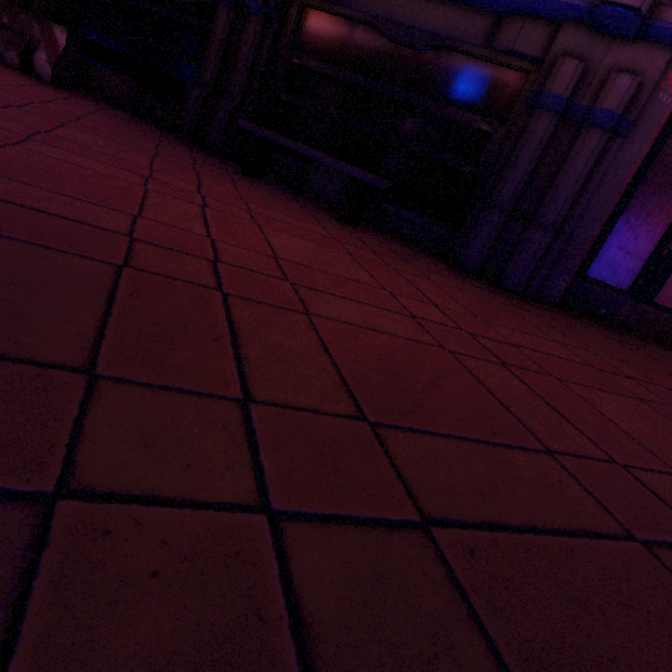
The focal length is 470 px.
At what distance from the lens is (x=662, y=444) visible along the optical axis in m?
2.74

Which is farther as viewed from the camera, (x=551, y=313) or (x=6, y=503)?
(x=551, y=313)

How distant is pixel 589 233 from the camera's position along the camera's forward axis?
19.5ft

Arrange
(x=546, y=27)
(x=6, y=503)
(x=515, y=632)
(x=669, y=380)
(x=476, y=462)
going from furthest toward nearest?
(x=546, y=27), (x=669, y=380), (x=476, y=462), (x=515, y=632), (x=6, y=503)

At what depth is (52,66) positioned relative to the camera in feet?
23.8

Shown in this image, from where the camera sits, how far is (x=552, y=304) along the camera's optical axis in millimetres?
6323

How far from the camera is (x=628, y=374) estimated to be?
4.15m

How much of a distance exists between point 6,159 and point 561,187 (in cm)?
549

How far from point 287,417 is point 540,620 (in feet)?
2.69

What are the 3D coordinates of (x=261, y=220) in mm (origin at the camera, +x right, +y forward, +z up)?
(-651, 4075, 1006)

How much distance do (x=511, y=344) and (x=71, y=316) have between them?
290 centimetres

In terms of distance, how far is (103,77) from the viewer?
330 inches

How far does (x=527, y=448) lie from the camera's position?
1.97 metres

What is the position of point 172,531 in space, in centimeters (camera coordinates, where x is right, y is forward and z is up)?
(-33, 94, -39)

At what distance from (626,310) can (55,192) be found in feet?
23.4

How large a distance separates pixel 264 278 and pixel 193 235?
23.5 inches

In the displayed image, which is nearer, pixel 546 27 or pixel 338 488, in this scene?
pixel 338 488

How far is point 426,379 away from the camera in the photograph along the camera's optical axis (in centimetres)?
223

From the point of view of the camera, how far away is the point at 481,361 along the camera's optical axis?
9.27 ft

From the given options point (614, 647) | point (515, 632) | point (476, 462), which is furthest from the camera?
point (476, 462)

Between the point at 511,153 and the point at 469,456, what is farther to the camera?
the point at 511,153

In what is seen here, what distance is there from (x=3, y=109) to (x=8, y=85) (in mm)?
1990

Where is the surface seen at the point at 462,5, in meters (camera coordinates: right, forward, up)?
(1.60, 6.00, 4.22)
